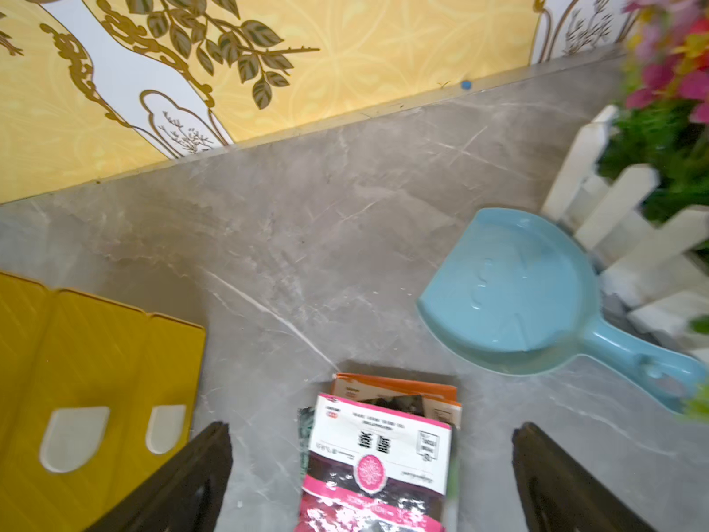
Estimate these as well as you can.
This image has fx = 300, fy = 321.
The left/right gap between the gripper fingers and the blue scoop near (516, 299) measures 142 millimetres to the right.
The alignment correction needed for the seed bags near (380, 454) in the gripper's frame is 13 millimetres to the right and 139 millimetres down.
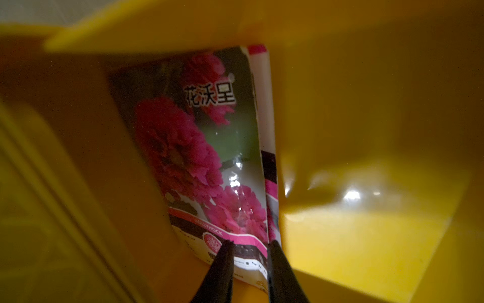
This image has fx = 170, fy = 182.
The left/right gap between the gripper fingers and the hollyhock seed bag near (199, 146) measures 28 millimetres to the left.
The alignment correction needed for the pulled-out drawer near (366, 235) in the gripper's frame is 66 millimetres to the right and 8 millimetres up.
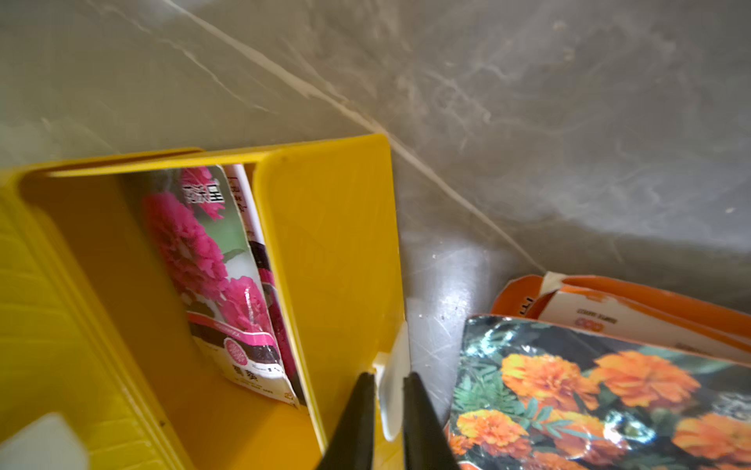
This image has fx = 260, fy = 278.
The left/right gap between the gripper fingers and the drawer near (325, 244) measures 16 millimetres to the left.
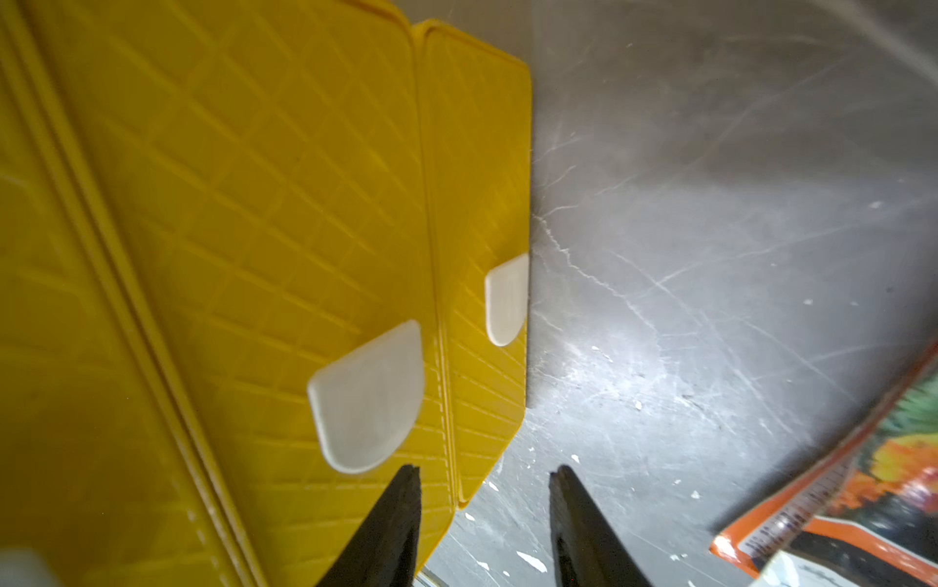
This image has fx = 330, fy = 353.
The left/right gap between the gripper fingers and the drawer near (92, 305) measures 61 millimetres to the left.
